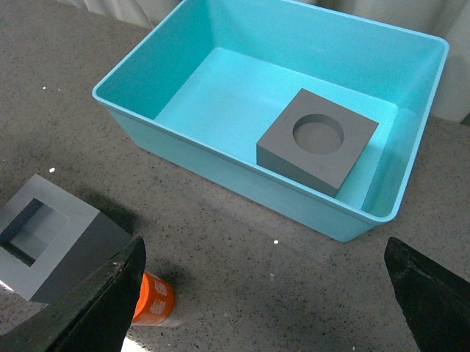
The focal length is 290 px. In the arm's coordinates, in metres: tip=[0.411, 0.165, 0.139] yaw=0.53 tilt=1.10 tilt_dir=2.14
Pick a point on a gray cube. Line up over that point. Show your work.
Gray cube: at (56, 238)
Going straight down, the gripper lands at: (260, 324)
Offset right in the image ≈ -0.172 m
Offset up in the image ≈ 0.054 m
Image right, in the arm's axes = (cos(yaw), sin(yaw)) = (cos(0.53), sin(0.53)) = (0.863, 0.506)
Image up, in the arm's axes = (-sin(yaw), cos(yaw)) = (-0.506, 0.863)
Move = offset right × image right + offset up × image up = -0.172 × (0.863, 0.506) + 0.054 × (-0.506, 0.863) = (-0.176, -0.040) m
New position = tip + move = (0.411, 0.165) + (-0.176, -0.040) = (0.235, 0.125) m
Distance to move = √((-0.176)² + (-0.040)²) = 0.180 m
Lined up to begin with (within 0.02 m)? 0.180 ≥ 0.02, so no
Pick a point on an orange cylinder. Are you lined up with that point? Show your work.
Orange cylinder: at (156, 303)
Going straight down, the gripper lands at: (260, 324)
Offset right in the image ≈ -0.089 m
Offset up in the image ≈ 0.009 m
Image right, in the arm's axes = (cos(yaw), sin(yaw)) = (cos(0.53), sin(0.53)) = (0.863, 0.506)
Image up, in the arm's axes = (-sin(yaw), cos(yaw)) = (-0.506, 0.863)
Move = offset right × image right + offset up × image up = -0.089 × (0.863, 0.506) + 0.009 × (-0.506, 0.863) = (-0.081, -0.037) m
New position = tip + move = (0.411, 0.165) + (-0.081, -0.037) = (0.330, 0.128) m
Distance to move = √((-0.081)² + (-0.037)²) = 0.089 m
Lined up (within 0.02 m)? 0.089 ≥ 0.02, so no
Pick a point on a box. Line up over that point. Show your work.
Box: at (198, 92)
Going straight down, the gripper lands at: (260, 324)
Offset right in the image ≈ -0.080 m
Offset up in the image ≈ 0.310 m
Image right, in the arm's axes = (cos(yaw), sin(yaw)) = (cos(0.53), sin(0.53)) = (0.863, 0.506)
Image up, in the arm's axes = (-sin(yaw), cos(yaw)) = (-0.506, 0.863)
Move = offset right × image right + offset up × image up = -0.080 × (0.863, 0.506) + 0.310 × (-0.506, 0.863) = (-0.226, 0.227) m
New position = tip + move = (0.411, 0.165) + (-0.226, 0.227) = (0.185, 0.392) m
Distance to move = √((-0.226)² + 0.227²) = 0.320 m
Lined up to begin with (within 0.02 m)? 0.320 ≥ 0.02, so no
